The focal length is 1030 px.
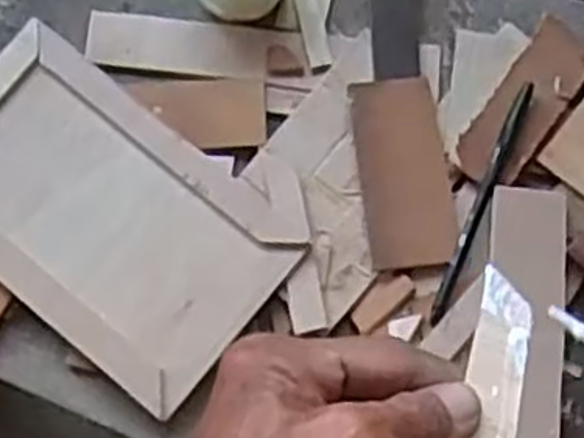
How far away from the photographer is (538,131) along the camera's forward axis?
0.593 m

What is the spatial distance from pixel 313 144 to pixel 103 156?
122 millimetres

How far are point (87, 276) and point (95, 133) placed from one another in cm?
8.4

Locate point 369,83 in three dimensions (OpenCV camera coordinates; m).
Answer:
(0.045, -0.079, 0.597)

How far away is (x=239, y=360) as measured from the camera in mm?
332

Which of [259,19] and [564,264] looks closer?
[564,264]

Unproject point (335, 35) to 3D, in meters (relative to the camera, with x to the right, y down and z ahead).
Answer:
(0.026, -0.112, 0.623)

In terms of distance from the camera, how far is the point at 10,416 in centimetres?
116.5

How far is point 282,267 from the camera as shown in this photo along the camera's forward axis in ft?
1.904

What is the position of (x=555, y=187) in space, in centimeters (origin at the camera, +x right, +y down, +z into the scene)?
(15.1, -1.8, 58.7)

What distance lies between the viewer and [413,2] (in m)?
0.623

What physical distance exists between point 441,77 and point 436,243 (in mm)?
104

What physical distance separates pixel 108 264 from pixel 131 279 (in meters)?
0.017

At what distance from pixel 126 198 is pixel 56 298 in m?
0.068

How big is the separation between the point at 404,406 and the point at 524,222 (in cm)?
27.7

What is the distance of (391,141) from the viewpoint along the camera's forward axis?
1.936 ft

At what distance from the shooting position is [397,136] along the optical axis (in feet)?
1.941

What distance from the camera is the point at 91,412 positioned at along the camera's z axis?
0.590 meters

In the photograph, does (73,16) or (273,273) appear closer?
(273,273)

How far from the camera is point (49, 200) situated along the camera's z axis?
23.62 inches
